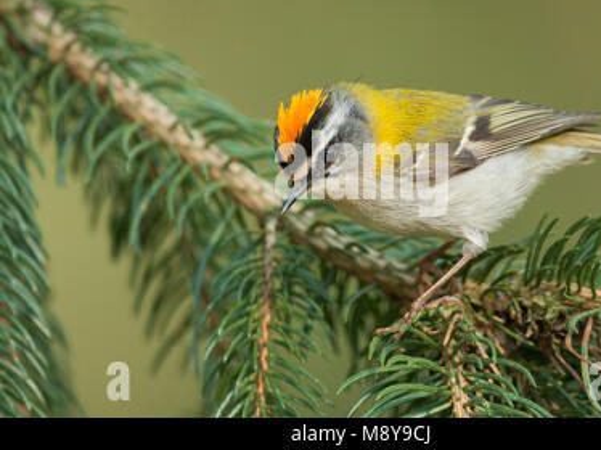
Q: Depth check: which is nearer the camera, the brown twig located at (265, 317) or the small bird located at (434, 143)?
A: Should be the brown twig.
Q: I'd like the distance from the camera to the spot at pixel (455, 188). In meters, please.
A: 0.257 m, roughly.
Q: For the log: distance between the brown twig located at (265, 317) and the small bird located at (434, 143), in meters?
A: It's about 0.072 m.
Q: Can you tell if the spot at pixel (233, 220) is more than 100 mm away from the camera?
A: yep
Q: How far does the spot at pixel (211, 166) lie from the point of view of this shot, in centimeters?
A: I'd say 24.3 cm.
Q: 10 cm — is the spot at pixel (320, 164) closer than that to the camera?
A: nope
